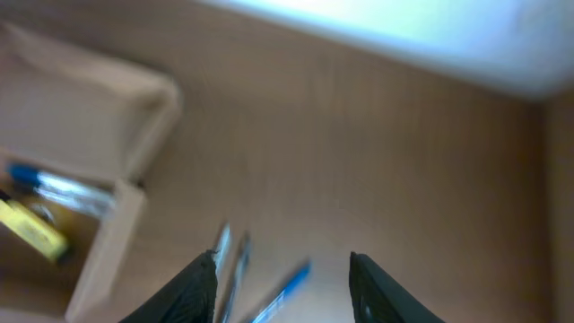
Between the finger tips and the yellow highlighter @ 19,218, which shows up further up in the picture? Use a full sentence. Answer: In the picture, the yellow highlighter @ 19,218 appears further up.
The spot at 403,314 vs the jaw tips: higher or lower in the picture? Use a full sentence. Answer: The spot at 403,314 is lower in the picture.
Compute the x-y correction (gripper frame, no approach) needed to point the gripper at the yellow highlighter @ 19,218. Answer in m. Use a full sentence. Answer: The alignment correction needed for the yellow highlighter @ 19,218 in gripper coordinates is 0.302 m left and 0.125 m down.
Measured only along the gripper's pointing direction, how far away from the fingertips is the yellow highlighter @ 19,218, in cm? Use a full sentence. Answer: Only counting the approach direction, the yellow highlighter @ 19,218 is forward of the fingertip plane by 19.6 cm.
